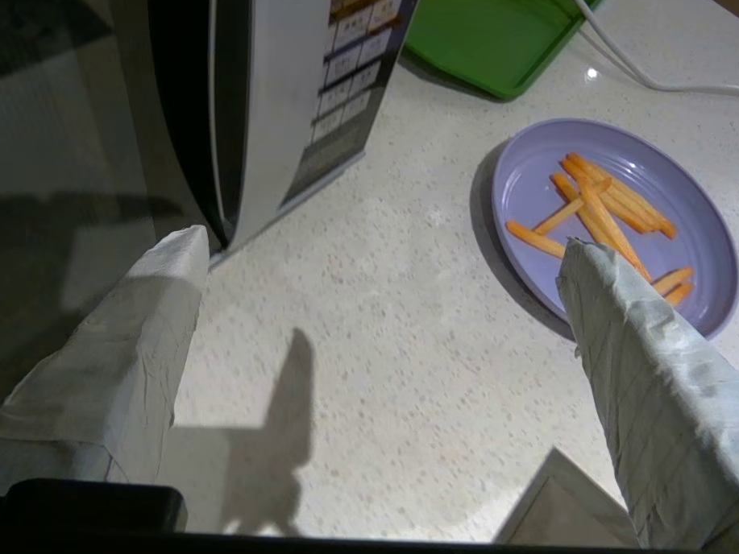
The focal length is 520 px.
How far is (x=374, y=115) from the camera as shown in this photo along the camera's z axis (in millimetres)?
301

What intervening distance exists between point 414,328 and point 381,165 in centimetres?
12.2

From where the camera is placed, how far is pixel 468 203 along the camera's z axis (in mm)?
376

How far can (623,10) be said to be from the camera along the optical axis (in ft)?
1.696

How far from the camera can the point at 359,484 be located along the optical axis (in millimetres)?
273

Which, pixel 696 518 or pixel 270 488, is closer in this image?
pixel 696 518

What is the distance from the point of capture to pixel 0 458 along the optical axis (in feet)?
0.213

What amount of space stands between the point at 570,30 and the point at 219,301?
39.6cm

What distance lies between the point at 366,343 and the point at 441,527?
0.106m

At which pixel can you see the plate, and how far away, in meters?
(529, 185), 0.391 meters

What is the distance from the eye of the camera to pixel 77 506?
0.060m

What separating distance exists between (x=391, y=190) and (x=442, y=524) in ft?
0.695

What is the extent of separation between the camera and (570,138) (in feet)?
1.341

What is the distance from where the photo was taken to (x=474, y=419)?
0.307 m

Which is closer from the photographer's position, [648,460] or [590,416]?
[648,460]

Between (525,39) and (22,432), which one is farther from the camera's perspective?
(525,39)

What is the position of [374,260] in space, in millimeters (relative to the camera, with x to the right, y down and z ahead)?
(2, -11, 336)

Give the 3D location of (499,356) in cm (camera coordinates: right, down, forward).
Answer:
(8.0, 4.9, 32.9)
